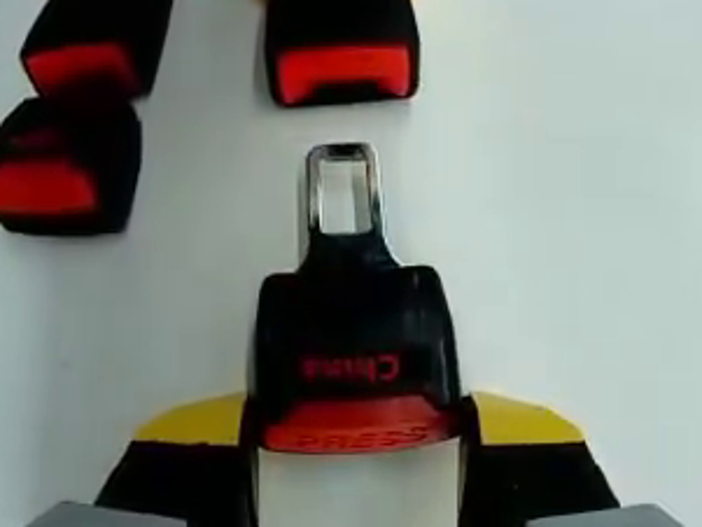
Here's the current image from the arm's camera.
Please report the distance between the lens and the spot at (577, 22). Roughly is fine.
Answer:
0.19 metres, roughly.
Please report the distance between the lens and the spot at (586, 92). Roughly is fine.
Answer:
0.17 metres, roughly.
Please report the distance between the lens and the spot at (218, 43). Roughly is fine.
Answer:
0.18 metres, roughly.
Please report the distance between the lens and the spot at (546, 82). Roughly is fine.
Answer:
0.18 metres, roughly.
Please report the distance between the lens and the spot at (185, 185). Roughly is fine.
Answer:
0.16 metres, roughly.
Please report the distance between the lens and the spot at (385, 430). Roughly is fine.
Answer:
0.11 metres, roughly.
